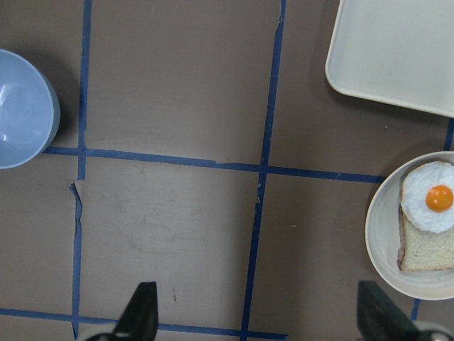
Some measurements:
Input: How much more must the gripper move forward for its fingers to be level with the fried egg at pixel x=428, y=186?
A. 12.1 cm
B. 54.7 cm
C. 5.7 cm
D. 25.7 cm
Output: D.
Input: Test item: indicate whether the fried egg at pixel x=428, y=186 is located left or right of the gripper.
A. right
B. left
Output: A.
